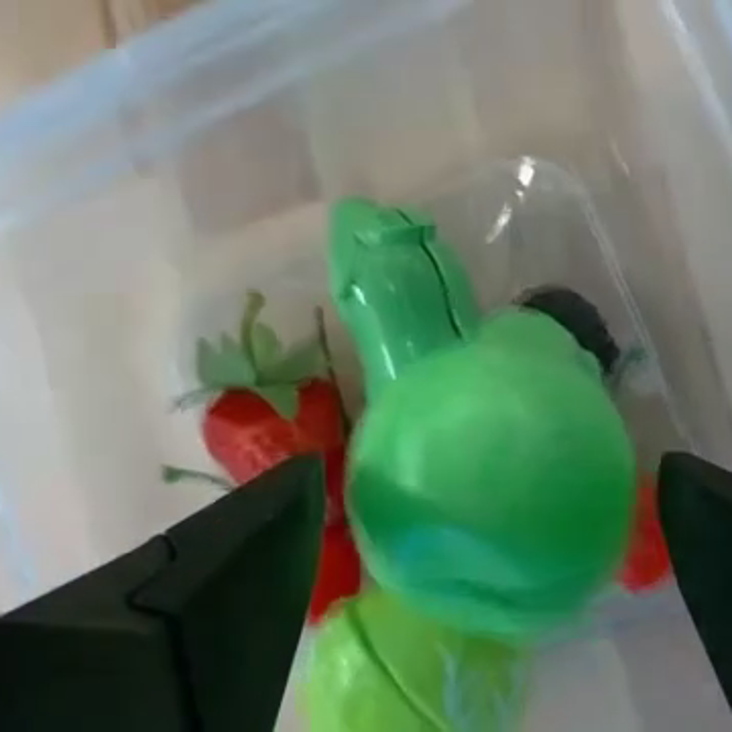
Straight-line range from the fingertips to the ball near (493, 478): 0.6 centimeters.
